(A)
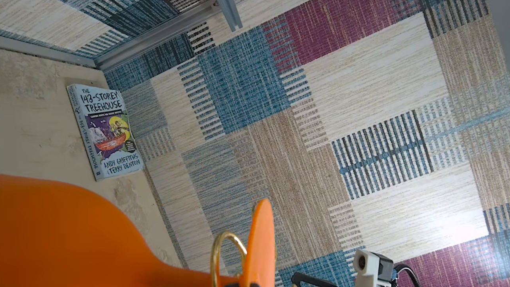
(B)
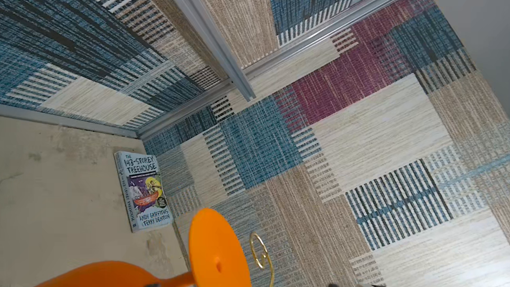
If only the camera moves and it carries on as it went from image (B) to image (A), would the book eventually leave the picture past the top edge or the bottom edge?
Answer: The top edge.
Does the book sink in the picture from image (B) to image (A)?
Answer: No.
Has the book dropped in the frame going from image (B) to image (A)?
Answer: No.
